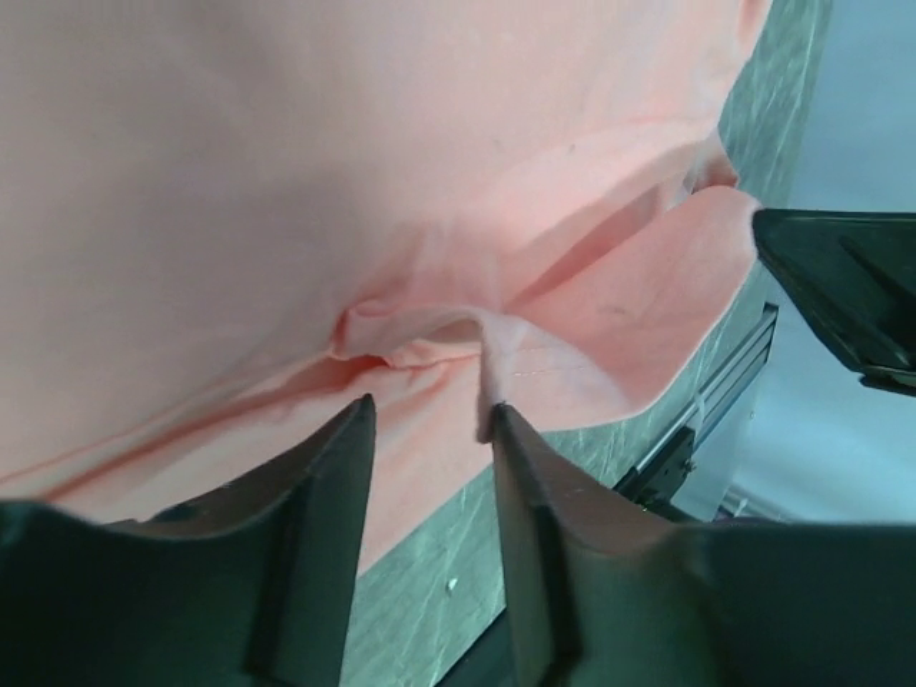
Advance the TCP 0.99 inches along its approach direction: would it remain short of the pink cloth at (286, 172)?
yes
